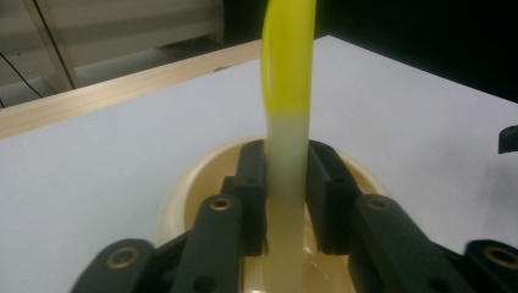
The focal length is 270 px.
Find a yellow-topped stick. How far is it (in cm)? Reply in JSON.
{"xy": [286, 61], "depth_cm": 8.5}
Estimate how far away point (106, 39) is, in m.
1.274
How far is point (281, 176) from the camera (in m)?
0.094
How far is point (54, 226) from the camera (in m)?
0.191
